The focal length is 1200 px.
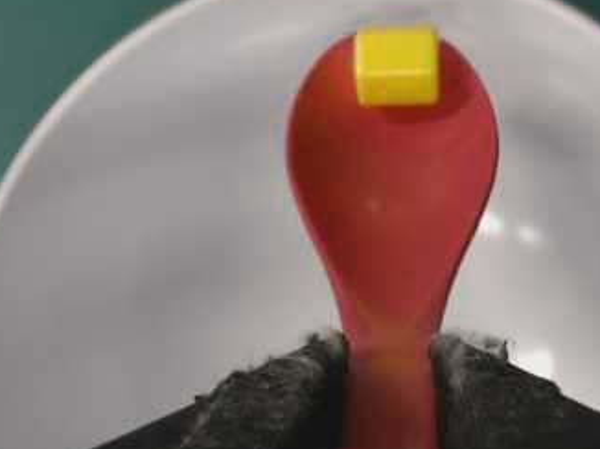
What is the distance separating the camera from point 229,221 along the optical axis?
0.276 metres

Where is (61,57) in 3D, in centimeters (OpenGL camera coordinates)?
(-6.2, 4.3, -32.2)

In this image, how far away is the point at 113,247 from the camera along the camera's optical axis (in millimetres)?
260

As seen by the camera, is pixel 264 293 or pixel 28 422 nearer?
pixel 28 422

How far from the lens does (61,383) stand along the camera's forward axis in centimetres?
24.7

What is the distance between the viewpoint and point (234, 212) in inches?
10.87

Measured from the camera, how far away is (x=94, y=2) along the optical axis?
0.325m

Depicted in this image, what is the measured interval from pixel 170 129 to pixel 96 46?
0.070 m

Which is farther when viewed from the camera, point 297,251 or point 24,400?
point 297,251

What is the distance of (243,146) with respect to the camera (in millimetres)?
270

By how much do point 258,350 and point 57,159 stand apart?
6.4cm

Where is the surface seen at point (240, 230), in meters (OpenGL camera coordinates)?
(-0.014, -0.002, -0.277)

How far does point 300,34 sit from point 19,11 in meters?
0.104

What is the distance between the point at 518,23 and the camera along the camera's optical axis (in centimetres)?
24.5

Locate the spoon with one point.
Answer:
(391, 319)

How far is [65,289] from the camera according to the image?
0.824ft

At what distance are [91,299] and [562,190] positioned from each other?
10.4 centimetres

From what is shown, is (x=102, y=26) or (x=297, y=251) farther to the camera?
(x=102, y=26)
